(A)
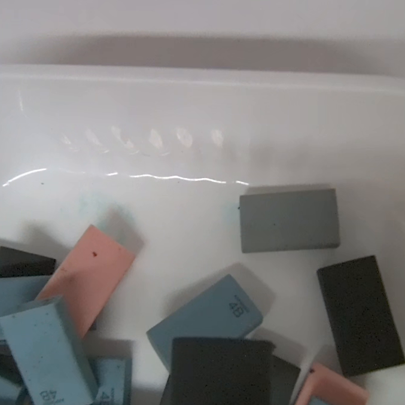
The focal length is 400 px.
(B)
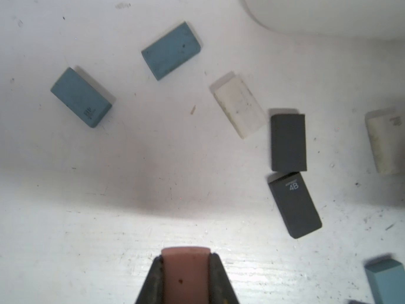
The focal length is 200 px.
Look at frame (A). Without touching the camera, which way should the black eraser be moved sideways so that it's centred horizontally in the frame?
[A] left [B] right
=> [A]
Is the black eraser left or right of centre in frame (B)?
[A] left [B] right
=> [B]
